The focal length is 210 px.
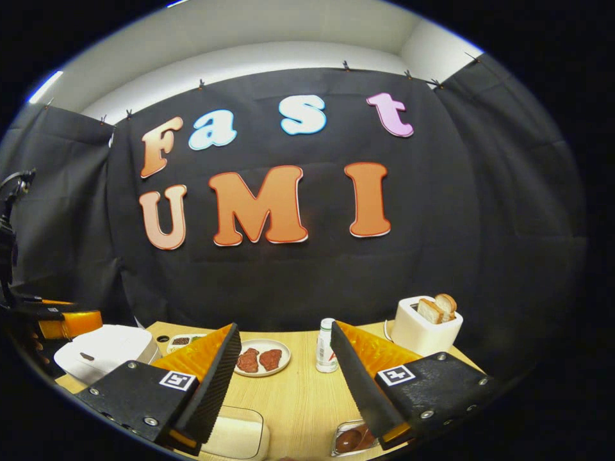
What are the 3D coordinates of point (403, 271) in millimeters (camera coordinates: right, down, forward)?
(394, 185, 758)

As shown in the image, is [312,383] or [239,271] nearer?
[312,383]

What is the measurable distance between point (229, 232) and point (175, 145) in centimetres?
57.4

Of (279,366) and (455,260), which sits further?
(455,260)

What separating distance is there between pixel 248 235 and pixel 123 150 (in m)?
1.046

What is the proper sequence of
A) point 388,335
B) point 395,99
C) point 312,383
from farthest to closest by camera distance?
point 395,99 > point 388,335 > point 312,383

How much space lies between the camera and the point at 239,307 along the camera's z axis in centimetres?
78.7

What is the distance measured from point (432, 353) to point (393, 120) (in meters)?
0.963

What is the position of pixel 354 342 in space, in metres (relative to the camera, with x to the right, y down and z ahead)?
(0.032, 0.078, 0.109)

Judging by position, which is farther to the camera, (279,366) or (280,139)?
(280,139)

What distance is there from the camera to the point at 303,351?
55.8 centimetres

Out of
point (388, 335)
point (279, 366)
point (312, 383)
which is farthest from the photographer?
point (388, 335)

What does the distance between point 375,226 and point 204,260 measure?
2.331 ft

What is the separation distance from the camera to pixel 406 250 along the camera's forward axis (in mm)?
753

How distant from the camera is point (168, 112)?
75.2cm

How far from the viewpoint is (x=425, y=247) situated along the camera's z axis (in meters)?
0.746

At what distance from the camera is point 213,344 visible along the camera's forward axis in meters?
0.100

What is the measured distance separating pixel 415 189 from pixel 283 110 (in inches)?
25.76

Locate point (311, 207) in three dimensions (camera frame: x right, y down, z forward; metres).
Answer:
(0.014, -0.095, 0.752)

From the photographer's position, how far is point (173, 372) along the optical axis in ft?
0.193

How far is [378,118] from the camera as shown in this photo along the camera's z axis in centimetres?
72.6

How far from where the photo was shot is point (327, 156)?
0.741 meters

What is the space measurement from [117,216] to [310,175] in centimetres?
109.5
